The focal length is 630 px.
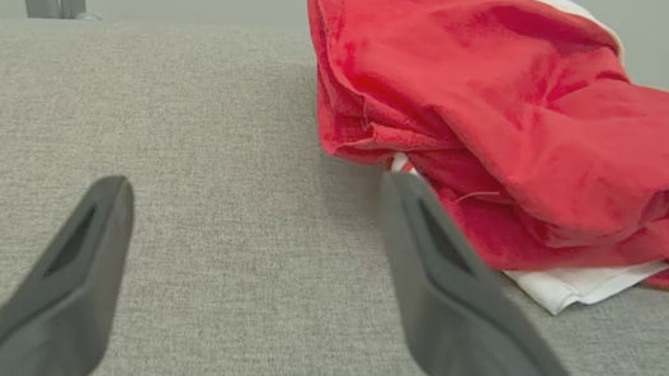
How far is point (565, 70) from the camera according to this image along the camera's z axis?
12.52 inches

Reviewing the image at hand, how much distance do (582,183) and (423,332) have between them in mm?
171

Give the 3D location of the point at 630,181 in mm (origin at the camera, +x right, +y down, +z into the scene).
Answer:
(104, -3, 241)

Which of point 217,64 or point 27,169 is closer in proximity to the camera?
point 27,169

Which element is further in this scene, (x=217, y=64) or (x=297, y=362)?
(x=217, y=64)

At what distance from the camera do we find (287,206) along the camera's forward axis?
0.278 metres

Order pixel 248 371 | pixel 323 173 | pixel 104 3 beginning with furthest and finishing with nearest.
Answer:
pixel 104 3 → pixel 323 173 → pixel 248 371

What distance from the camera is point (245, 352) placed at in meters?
0.218

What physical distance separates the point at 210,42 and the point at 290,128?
112 millimetres

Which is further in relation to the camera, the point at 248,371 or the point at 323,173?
the point at 323,173

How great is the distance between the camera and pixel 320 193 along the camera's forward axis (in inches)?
11.39

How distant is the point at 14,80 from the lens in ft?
1.059

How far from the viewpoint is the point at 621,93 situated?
0.300m

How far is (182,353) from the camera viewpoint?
21.3cm

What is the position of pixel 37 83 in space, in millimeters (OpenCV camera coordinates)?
(-163, -57, 324)

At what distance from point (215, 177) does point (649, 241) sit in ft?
0.590

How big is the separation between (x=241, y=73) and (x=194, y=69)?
0.028 m

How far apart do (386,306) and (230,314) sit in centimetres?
5.9

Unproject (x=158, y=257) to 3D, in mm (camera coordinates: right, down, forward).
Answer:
(-69, 27, 241)

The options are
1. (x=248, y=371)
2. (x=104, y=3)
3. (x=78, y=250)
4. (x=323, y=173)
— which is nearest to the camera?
(x=78, y=250)

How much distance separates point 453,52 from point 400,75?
0.047 metres

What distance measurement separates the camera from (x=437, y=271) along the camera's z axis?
0.090m

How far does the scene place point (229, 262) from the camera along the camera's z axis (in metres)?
0.246
